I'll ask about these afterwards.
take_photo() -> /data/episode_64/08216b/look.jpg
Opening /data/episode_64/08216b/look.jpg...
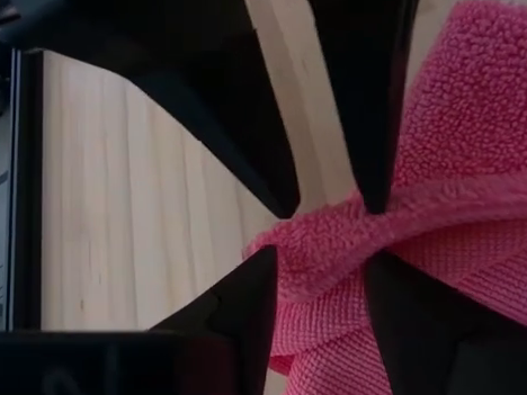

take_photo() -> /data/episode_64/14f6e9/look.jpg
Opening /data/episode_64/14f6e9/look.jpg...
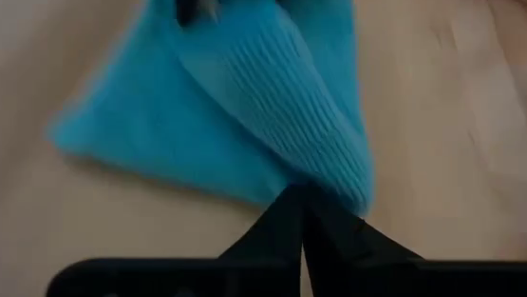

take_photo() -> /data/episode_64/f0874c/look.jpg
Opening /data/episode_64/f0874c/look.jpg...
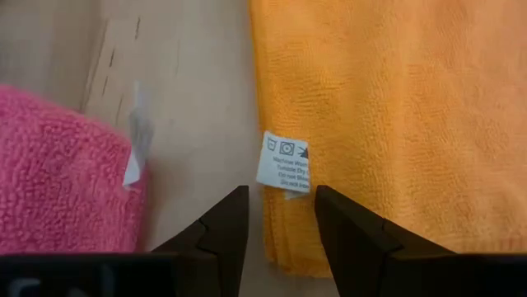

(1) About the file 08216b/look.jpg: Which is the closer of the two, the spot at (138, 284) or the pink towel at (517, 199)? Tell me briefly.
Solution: The pink towel at (517, 199) sits closer.
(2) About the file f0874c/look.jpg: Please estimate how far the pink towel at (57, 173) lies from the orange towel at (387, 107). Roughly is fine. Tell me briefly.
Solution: I'd say 13 cm.
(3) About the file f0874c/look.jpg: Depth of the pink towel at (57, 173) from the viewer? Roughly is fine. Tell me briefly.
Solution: About 9 cm.
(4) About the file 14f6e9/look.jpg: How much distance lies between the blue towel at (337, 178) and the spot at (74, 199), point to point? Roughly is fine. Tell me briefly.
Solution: approx 9 cm
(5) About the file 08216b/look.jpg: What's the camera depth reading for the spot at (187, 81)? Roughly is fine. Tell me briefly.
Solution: 9 cm from the camera.
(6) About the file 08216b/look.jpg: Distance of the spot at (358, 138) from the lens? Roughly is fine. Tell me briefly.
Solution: Estimated at 9 cm.
